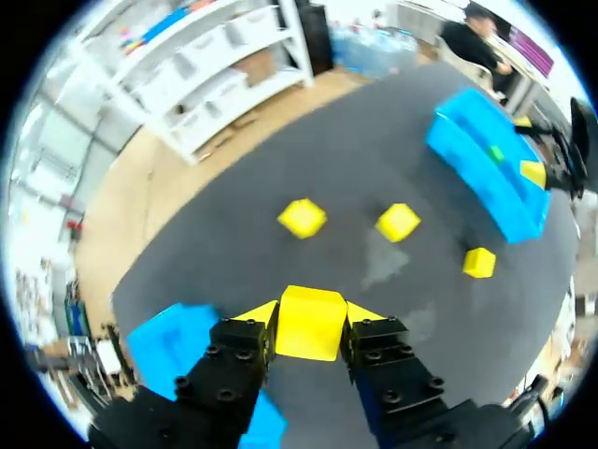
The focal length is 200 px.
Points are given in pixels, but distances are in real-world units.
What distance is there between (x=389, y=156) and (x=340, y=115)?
4.42 inches

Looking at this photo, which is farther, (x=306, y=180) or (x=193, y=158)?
(x=193, y=158)

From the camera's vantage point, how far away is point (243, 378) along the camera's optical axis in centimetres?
5.2

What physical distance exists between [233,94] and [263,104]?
37.9cm

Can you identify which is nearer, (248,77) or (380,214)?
(380,214)

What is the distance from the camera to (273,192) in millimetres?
271

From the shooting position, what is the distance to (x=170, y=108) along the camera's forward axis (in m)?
0.820

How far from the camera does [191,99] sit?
0.904 metres

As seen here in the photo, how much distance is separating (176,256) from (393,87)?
521 mm

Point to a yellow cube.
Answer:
(307, 329)

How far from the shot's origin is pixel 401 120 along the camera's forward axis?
27.5 cm

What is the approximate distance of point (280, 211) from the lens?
0.859 ft

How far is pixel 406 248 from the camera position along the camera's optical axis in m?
0.225

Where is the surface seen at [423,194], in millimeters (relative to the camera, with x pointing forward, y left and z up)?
(238, -161, 48)

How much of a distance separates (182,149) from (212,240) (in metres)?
1.239

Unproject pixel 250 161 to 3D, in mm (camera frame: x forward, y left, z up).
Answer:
(292, 91, 107)

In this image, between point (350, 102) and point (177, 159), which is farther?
point (177, 159)

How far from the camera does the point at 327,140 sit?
0.281 metres
